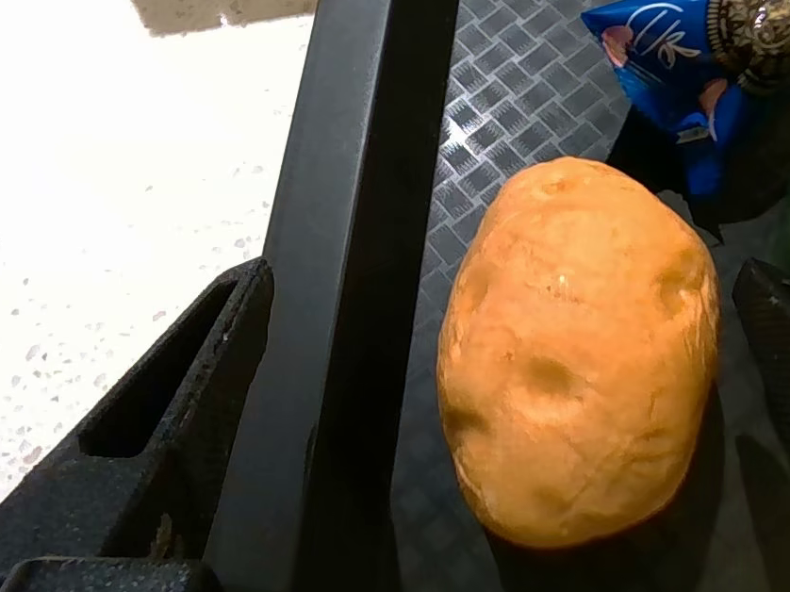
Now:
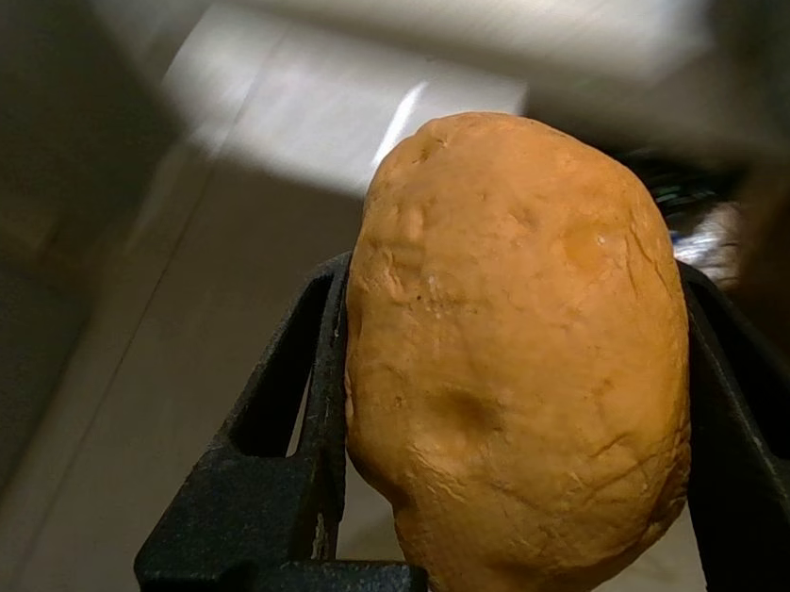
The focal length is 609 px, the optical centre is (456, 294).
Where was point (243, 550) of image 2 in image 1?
on the gripper
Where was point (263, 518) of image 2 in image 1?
on the gripper
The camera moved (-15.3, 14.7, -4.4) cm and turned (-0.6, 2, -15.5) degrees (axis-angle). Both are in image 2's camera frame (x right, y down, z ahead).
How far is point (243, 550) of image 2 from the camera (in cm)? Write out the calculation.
Match in image 1: it moves with the camera, so can't triangulate
Depth by eye ≈ 6.5 cm
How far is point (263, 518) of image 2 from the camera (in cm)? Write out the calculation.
Match in image 1: it moves with the camera, so can't triangulate
Depth by eye ≈ 6.8 cm
